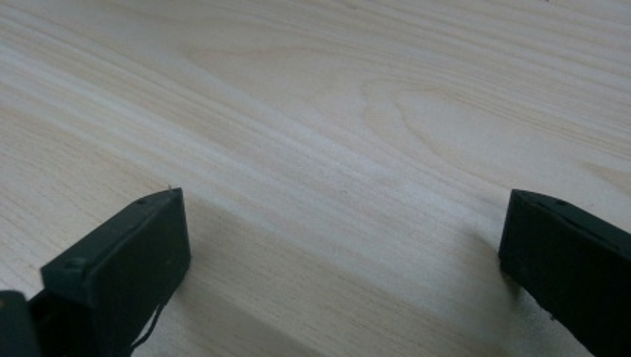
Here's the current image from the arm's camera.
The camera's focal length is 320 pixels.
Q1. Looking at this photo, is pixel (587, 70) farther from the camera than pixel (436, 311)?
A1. yes

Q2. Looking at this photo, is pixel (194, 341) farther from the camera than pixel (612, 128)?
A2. no

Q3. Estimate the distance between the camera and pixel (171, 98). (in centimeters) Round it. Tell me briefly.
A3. Close to 13 cm.

